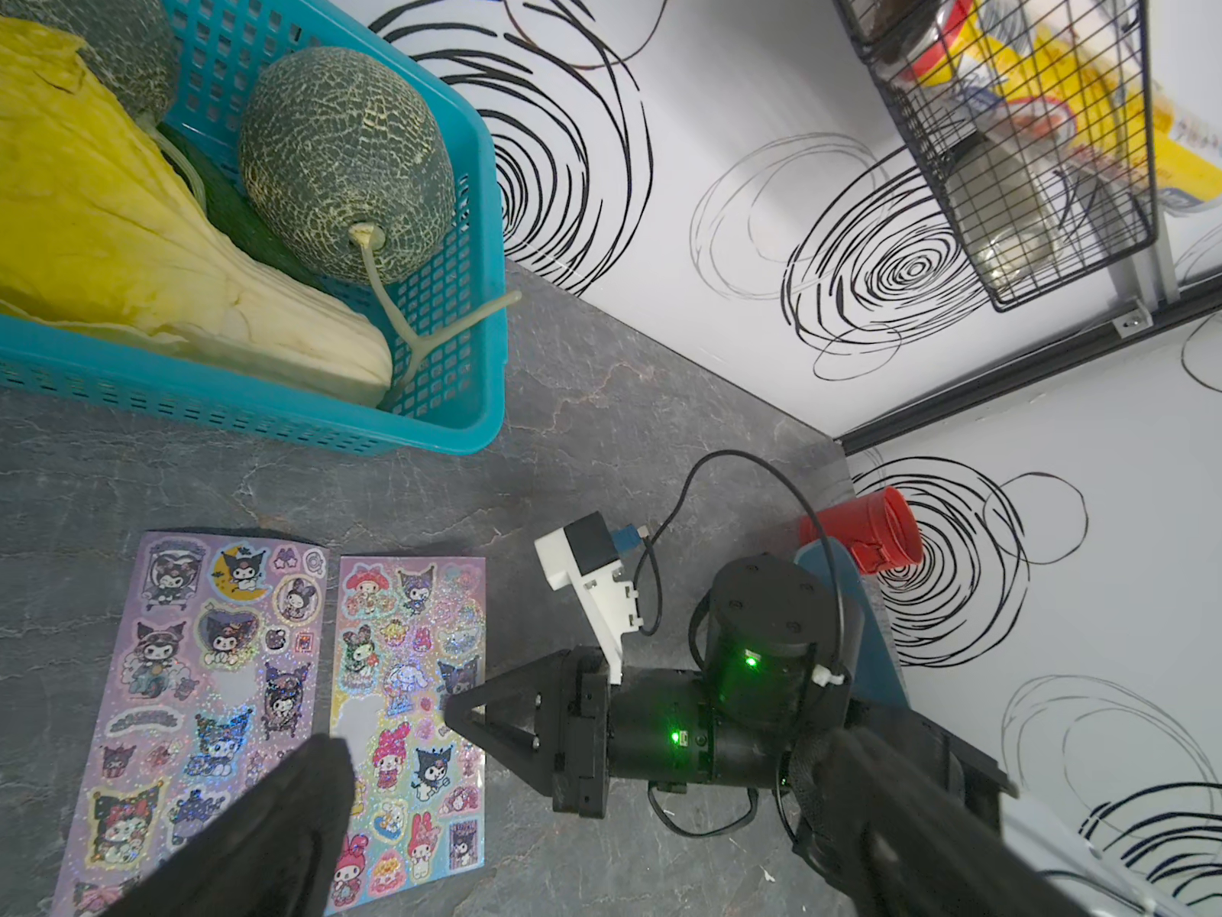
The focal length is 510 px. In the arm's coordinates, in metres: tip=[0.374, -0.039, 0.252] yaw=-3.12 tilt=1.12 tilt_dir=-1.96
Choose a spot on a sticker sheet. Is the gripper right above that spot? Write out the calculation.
Sticker sheet: at (410, 603)
Where the gripper would land: (279, 761)
Error right in the image ≈ 0.054 m
Error up in the image ≈ 0.083 m
Image right, in the arm's axes = (cos(yaw), sin(yaw)) = (cos(-3.12), sin(-3.12)) = (-1.000, -0.022)
Image up, in the arm's axes = (-sin(yaw), cos(yaw)) = (0.022, -1.000)
Move = error right × image right + error up × image up = 0.054 × (-1.000, -0.022) + 0.083 × (0.022, -1.000) = (-0.052, -0.084) m
Target = tip + move = (0.374, -0.039) + (-0.052, -0.084) = (0.322, -0.123) m
Distance to move = √((-0.052)² + (-0.084)²) = 0.099 m
Lined up (within 0.02 m)? 0.099 ≥ 0.02, so no
